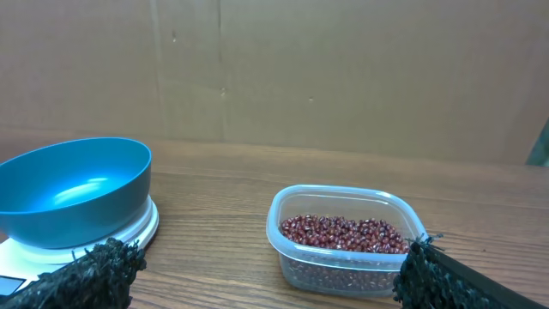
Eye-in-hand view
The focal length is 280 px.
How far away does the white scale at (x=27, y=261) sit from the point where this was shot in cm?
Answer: 28.4
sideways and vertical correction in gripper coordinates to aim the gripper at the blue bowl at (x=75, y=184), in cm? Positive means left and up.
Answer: [27.0, -12.5]
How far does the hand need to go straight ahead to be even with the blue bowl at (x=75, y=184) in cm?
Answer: 25.1
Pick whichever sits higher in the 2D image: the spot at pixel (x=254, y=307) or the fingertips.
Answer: the fingertips
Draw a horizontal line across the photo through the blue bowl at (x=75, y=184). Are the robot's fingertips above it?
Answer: no
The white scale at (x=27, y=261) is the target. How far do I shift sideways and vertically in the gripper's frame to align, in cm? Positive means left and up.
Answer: [25.2, -14.9]
